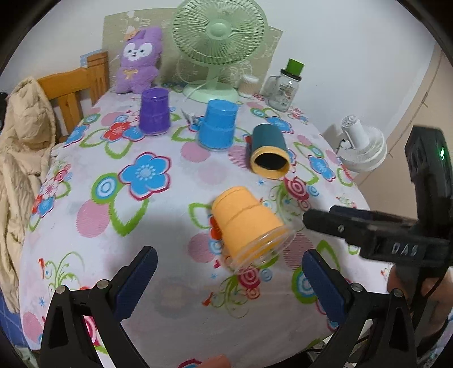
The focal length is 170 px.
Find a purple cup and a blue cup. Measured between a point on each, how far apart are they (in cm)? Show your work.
Purple cup: pixel (155, 114), depth ≈ 26.5 cm
Blue cup: pixel (218, 127), depth ≈ 27.1 cm
Gap in the image plane ≈ 11.8 cm
Depth gap = 27.1 − 26.5 = 0.6 cm
Distance = √(gap in the image plane² + depth gap²) = √(11.8² + 0.6²) = 11.8 cm
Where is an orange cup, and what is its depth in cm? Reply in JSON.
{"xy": [246, 223], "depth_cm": 16.4}
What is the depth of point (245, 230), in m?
0.161
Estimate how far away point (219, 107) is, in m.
0.255
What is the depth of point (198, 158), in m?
0.286
